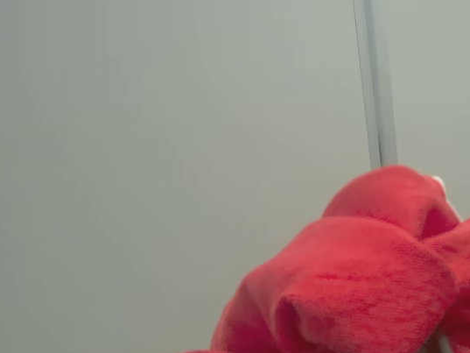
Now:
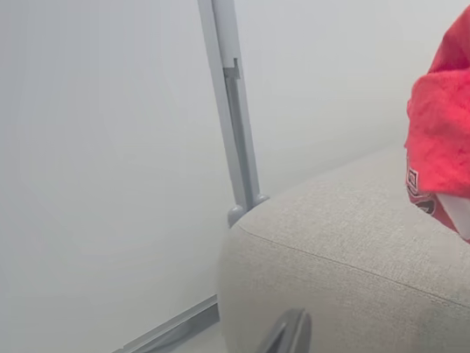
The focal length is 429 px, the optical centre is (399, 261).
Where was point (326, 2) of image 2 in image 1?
out of view
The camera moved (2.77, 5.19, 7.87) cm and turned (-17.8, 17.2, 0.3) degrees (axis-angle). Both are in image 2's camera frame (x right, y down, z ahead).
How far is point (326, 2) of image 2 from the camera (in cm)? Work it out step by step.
Same point in image 1: out of view, so can't triangulate
Estimated depth ≈ 87.9 cm
